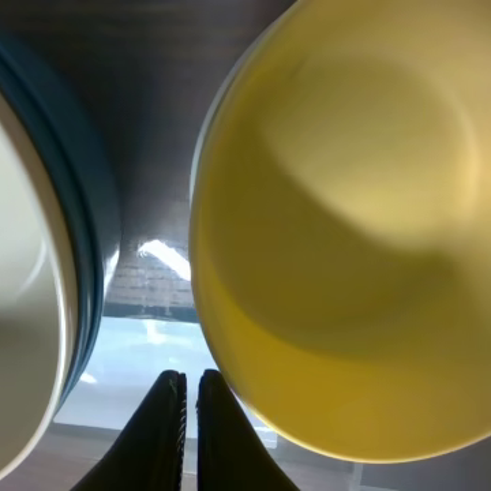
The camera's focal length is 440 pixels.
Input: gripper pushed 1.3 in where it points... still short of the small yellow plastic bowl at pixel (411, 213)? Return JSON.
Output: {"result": true}
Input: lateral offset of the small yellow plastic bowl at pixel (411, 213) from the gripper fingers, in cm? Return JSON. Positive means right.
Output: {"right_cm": 7.7}
